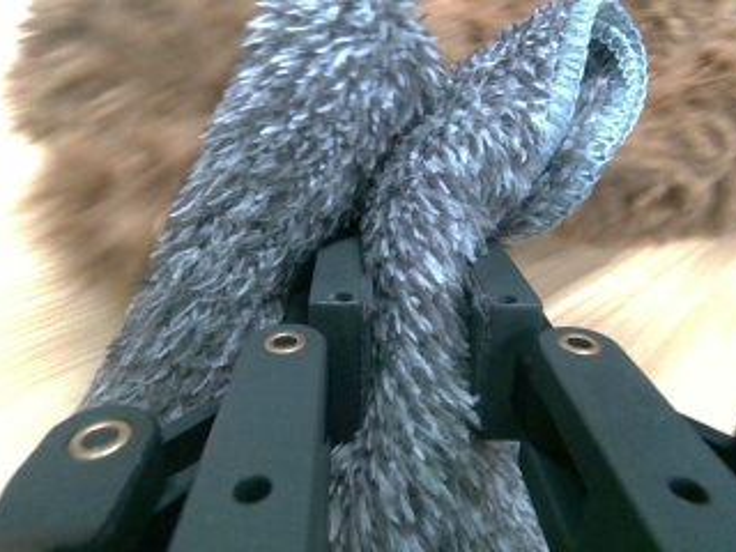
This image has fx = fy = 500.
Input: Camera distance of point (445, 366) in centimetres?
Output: approximately 8.5 centimetres
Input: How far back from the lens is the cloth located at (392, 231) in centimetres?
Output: approximately 9.4 centimetres
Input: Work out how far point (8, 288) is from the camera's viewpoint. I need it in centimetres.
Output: approximately 16.9 centimetres
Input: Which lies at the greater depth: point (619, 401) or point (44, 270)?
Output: point (44, 270)
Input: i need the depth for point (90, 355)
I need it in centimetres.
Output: approximately 16.1 centimetres
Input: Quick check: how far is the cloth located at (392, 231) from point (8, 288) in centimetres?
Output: approximately 14.7 centimetres
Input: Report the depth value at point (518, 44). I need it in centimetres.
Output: approximately 10.3 centimetres
